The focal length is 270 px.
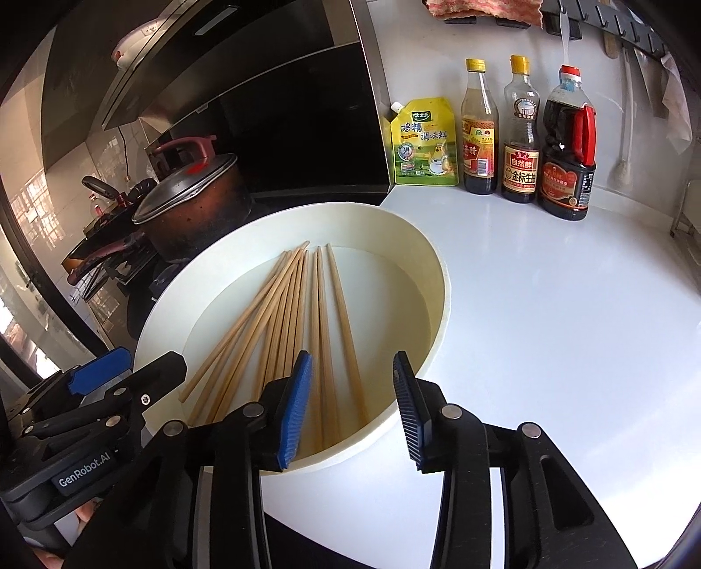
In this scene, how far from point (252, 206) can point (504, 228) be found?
39.2 centimetres

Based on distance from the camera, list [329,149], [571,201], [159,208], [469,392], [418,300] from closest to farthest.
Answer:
[469,392]
[418,300]
[159,208]
[571,201]
[329,149]

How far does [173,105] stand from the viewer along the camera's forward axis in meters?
0.498

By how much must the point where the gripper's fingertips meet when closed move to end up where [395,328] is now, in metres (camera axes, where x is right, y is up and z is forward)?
(0.036, 0.011, 0.100)

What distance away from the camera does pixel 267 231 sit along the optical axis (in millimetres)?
322

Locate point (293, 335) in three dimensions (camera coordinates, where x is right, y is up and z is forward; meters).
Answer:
(-0.054, -0.033, 0.240)

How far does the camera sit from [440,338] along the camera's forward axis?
0.479ft

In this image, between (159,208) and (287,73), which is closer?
(159,208)

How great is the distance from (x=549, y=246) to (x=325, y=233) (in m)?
0.309

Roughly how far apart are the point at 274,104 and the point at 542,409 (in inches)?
25.10

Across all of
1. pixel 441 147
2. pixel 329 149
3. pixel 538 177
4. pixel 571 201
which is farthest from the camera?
pixel 329 149

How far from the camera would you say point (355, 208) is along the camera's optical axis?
28.7 cm

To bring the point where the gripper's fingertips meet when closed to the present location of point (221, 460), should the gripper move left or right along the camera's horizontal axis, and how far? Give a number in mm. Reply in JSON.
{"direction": "left", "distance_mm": 35}

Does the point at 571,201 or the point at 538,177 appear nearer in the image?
the point at 571,201

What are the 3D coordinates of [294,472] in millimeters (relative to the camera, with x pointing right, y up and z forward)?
(-29, -88, 114)

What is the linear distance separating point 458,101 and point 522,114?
5.33 inches

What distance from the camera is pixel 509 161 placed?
34.7cm

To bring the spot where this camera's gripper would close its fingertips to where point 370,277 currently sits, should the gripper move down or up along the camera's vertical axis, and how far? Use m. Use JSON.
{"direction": "up", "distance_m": 0.058}

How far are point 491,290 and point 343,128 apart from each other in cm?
38.3

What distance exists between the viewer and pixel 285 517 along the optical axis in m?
0.150

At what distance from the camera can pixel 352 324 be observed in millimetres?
242

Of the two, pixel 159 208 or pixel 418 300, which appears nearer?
pixel 418 300

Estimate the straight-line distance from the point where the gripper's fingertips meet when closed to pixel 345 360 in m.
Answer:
0.088

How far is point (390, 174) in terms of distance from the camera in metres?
0.474

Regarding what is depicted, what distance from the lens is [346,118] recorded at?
1.337 feet

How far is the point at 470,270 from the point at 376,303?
0.424 ft

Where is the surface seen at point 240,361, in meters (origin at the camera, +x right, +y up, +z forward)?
(-0.103, -0.058, 0.229)
